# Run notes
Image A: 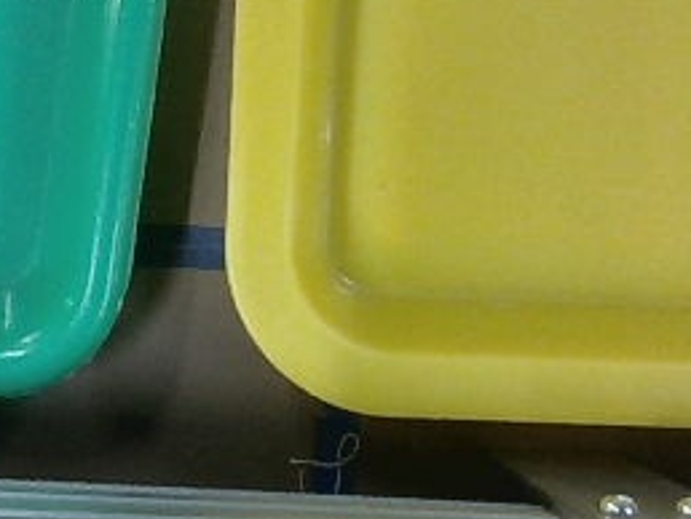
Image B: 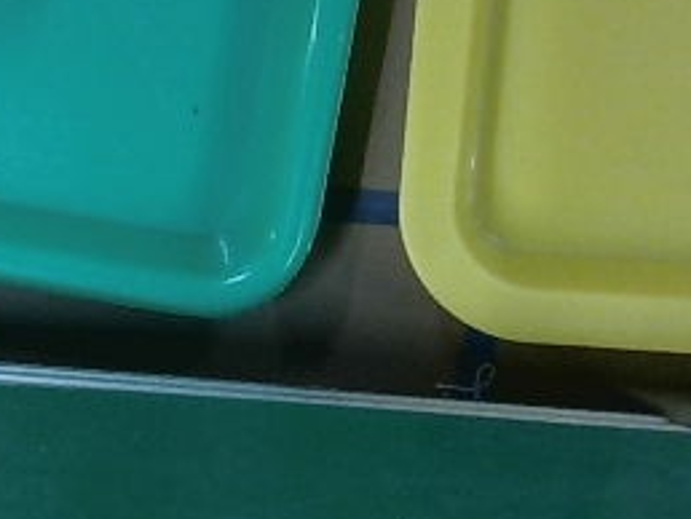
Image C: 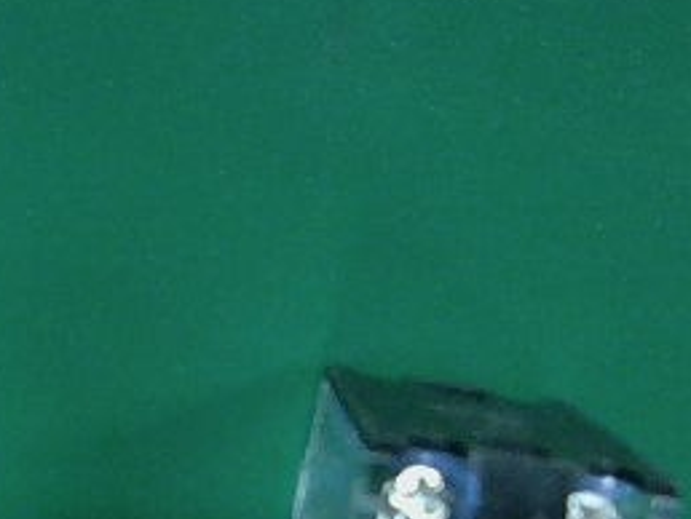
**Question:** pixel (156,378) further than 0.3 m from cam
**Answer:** No.

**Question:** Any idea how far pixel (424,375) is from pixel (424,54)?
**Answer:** ~0.034 m.

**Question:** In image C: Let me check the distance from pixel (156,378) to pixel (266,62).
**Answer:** ~0.035 m.

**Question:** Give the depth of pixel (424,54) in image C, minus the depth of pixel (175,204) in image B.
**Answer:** -0.216 m.

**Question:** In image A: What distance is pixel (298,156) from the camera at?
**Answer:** ~0.262 m.

